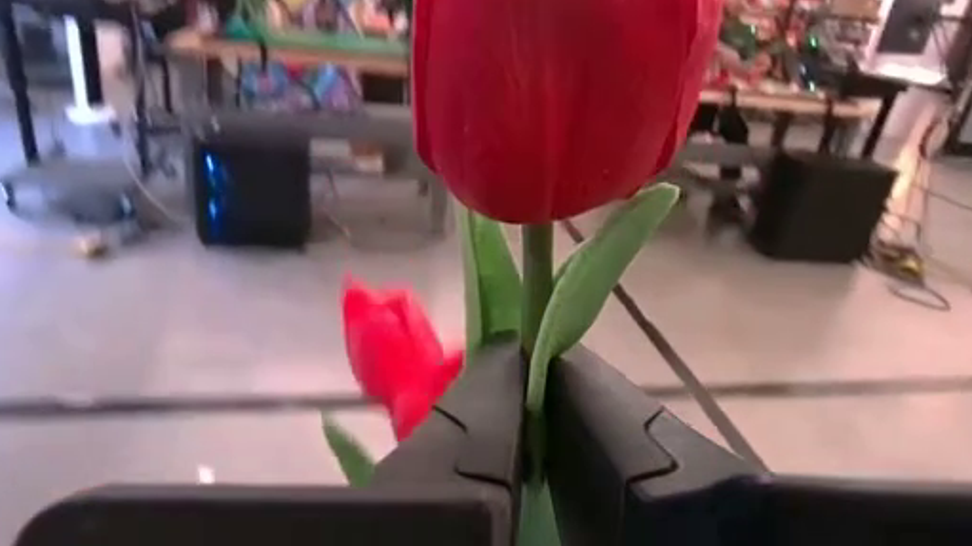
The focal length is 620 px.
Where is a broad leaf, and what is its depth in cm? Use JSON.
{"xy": [594, 269], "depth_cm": 9.8}
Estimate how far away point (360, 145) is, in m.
3.03
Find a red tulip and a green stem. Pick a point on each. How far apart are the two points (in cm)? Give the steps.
Red tulip: at (569, 4), depth ≈ 8.0 cm
Green stem: at (539, 233), depth ≈ 10.0 cm
Offset across the image ≈ 2.9 cm
Depth offset = 10.0 − 8.0 = 2.0 cm
Distance = √(offset across the image² + depth offset²) = √(2.9² + 2.0²) = 3.5 cm
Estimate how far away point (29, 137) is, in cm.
298.9
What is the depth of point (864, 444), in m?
2.10
